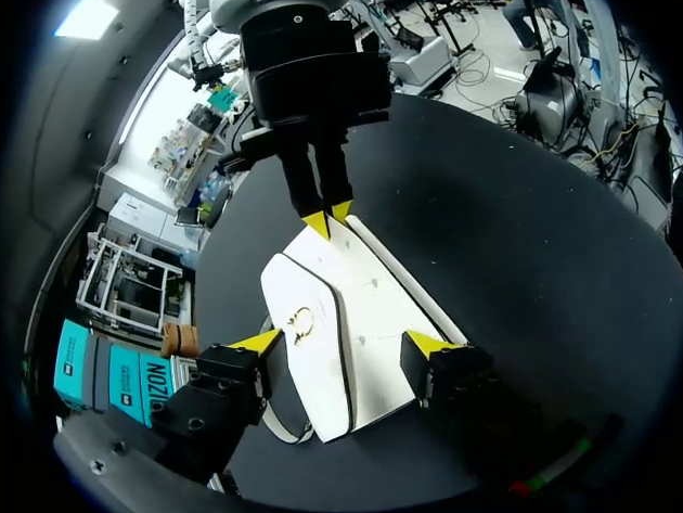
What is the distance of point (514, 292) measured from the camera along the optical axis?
0.132 m

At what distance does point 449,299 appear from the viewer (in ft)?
0.541

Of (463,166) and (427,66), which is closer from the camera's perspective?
(463,166)

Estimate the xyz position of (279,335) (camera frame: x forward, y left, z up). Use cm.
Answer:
(10.3, 3.0, -3.8)

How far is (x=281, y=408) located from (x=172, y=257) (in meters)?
3.909

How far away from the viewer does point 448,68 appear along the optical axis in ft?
3.770

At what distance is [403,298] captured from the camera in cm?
13.7

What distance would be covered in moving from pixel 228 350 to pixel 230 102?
482.3cm

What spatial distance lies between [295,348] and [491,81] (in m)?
1.828

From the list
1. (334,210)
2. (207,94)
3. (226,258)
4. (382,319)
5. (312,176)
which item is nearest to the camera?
(382,319)

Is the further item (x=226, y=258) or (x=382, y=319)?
(x=226, y=258)

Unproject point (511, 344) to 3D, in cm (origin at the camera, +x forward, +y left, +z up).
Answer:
(12.1, -12.0, -6.3)

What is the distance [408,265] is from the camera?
0.653ft

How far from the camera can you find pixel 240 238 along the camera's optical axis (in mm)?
466

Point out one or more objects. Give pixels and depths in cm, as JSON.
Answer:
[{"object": "bag", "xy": [345, 331], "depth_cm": 16.0}]

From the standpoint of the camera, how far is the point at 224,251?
1.669 ft

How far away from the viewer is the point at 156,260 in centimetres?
272.8

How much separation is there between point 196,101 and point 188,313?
397.6 cm
